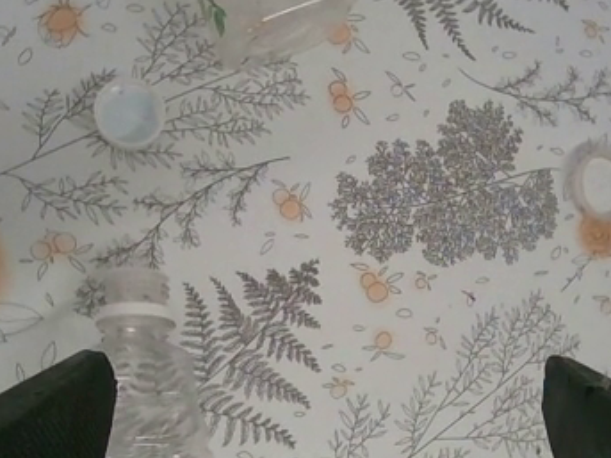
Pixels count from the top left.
1. Quick one: the small white cap located at <125, 109> narrower than 1 centimeter?
no
2. Tell me which way the small white cap located at <125, 109> should move sideways to be centred in the frame.
right
